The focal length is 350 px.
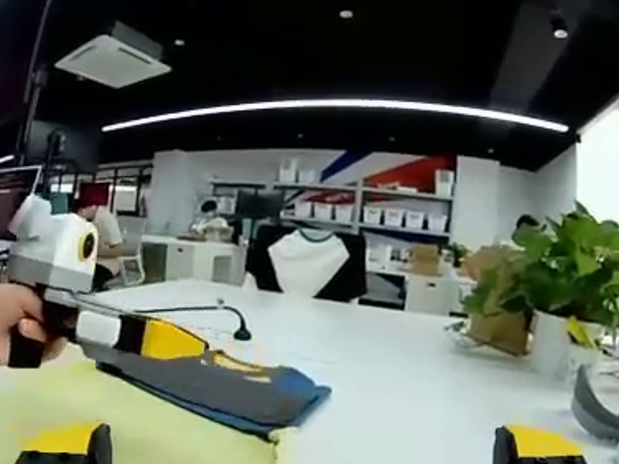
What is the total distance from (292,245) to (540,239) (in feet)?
3.128

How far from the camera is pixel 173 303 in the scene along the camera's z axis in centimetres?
89.6

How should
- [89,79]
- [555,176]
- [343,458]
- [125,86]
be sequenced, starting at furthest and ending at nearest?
1. [555,176]
2. [125,86]
3. [89,79]
4. [343,458]

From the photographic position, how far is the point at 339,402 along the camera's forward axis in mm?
432

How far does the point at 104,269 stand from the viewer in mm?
2346

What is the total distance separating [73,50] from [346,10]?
232.6 cm

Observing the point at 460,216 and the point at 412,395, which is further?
the point at 460,216

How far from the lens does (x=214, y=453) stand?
0.278 meters

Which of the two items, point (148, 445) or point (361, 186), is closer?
point (148, 445)

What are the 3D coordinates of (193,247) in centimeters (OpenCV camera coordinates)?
(-125.8, 15.3, 363.2)

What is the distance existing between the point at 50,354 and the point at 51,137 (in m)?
2.123

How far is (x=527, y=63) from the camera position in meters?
2.465

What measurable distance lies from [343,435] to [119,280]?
2595 mm

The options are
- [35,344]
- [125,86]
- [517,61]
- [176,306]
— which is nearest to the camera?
[35,344]

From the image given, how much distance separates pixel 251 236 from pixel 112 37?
9.413ft

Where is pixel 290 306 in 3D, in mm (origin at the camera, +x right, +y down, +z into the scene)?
(-58, 228, 1041)

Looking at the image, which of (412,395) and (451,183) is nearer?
(412,395)

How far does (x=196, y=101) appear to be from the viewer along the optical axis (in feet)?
14.117

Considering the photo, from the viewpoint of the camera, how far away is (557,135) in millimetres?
3691

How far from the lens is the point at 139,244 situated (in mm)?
2706

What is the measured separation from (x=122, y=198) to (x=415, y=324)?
6.316 meters

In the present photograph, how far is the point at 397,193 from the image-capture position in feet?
17.157

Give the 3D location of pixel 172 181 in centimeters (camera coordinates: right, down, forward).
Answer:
(-242.7, -94.0, 582.1)
